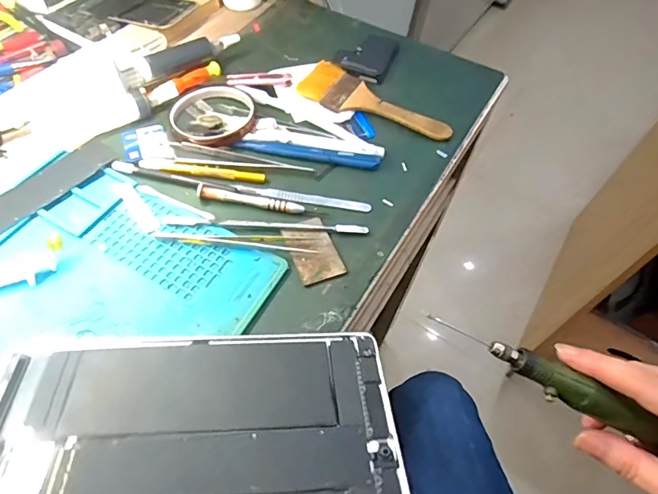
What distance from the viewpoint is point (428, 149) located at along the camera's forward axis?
0.453m

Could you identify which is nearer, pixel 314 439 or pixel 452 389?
pixel 314 439

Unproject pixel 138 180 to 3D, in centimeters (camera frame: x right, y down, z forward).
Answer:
(-16.9, -5.9, 39.8)

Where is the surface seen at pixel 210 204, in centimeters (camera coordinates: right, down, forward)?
(-10.3, -3.7, 39.2)

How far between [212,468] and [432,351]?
3.092 ft

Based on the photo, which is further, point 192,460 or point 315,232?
point 315,232

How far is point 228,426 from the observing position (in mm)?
278

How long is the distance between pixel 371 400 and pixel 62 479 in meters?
0.183

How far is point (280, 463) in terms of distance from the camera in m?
0.265

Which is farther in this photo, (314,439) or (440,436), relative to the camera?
(440,436)

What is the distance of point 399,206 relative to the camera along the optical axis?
0.406 m

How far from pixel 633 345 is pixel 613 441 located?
79.4 centimetres

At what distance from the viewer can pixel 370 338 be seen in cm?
32.8

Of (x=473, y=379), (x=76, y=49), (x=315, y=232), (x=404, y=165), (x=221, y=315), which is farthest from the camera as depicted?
(x=473, y=379)

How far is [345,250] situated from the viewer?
0.378 m

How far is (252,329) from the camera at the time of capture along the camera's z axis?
334mm

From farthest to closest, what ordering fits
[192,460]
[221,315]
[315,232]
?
[315,232]
[221,315]
[192,460]

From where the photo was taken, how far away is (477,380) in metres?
1.099

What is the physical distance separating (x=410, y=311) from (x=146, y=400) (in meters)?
0.952

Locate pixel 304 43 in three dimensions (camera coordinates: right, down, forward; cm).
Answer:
(-3.0, -24.1, 53.9)

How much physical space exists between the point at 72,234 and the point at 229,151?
0.153 metres

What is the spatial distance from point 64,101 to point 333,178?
28.8 cm

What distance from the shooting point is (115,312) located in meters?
0.329
